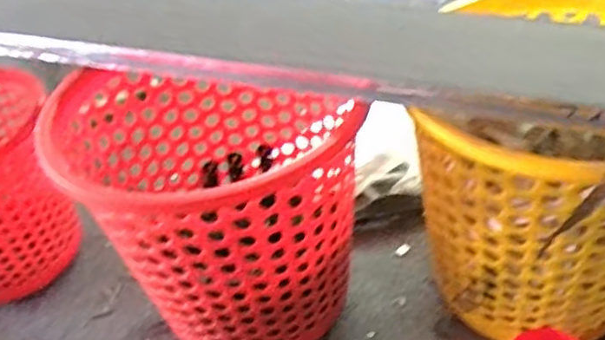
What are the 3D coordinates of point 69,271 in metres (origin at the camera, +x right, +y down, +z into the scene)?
(-0.267, 0.117, 0.714)

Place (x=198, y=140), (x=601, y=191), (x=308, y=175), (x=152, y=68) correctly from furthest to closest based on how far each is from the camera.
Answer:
(x=198, y=140) > (x=152, y=68) > (x=308, y=175) > (x=601, y=191)

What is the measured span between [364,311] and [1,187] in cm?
36.4

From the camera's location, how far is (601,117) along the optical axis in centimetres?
37.1

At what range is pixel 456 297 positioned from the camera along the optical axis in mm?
547

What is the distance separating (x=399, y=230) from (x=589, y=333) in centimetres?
23.8

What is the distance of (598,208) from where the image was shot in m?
0.389

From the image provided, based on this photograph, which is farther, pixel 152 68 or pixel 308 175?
pixel 152 68

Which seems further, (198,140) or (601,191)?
(198,140)

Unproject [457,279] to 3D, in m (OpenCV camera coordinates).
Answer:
(0.133, 0.095, 0.528)

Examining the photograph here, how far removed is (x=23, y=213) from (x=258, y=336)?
28.0cm

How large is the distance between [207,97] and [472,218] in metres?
0.293

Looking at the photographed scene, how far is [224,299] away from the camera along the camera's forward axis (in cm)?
48.3

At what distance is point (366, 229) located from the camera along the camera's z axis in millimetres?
695

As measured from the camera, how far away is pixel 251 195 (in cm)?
40.3

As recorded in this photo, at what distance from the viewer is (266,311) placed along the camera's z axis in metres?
0.502

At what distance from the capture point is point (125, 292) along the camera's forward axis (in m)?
0.684

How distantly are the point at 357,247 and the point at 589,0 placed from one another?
33.2cm

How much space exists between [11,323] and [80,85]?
1.005 ft

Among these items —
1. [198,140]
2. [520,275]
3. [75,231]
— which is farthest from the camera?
[75,231]

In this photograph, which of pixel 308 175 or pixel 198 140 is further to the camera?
pixel 198 140

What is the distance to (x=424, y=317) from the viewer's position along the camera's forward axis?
1.943ft

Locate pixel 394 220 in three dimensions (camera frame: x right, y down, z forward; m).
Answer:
(0.105, 0.058, 0.703)
